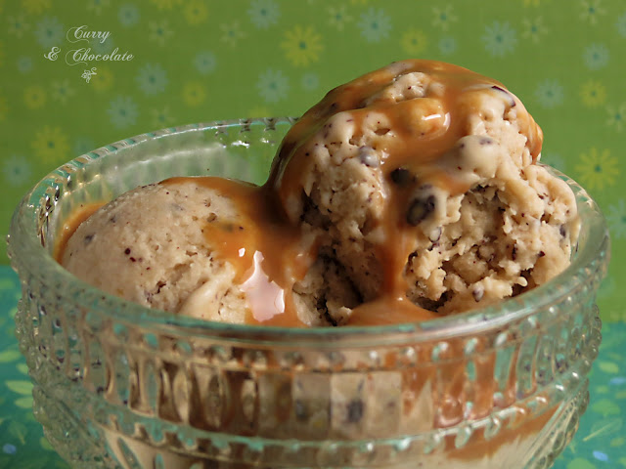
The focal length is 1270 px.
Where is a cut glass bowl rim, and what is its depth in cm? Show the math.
Pixel: (202, 327)
Edges: (7, 239), (603, 274)
Size in the image = sqrt((603 - 7)^2 + (274 - 239)^2) = 597 px
Physical size: about 11.0 cm
Depth = focal length * physical size / size in the image = 1270 * 11.0 / 597 = 23.4 cm
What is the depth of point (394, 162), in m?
0.258
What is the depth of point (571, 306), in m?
0.238
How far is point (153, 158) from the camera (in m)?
0.319
